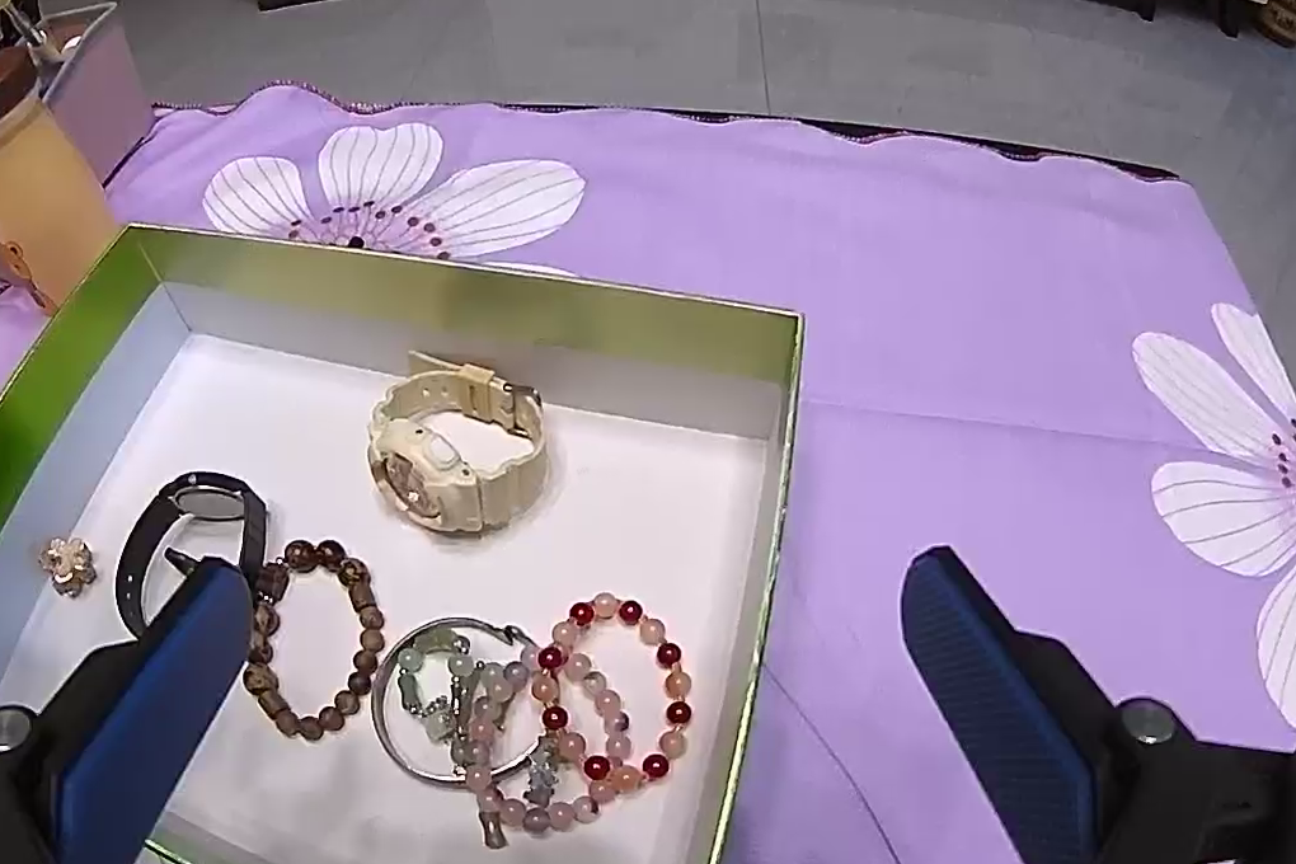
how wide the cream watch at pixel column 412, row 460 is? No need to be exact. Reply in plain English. A grasp on the cream watch at pixel column 412, row 460 requires a jaw opening of about 0.06m.
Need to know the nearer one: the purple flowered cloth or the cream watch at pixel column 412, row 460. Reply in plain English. Between the cream watch at pixel column 412, row 460 and the purple flowered cloth, the nearer to the camera turns out to be the cream watch.
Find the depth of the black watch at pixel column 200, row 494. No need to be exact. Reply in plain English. The depth of the black watch at pixel column 200, row 494 is 0.26m.
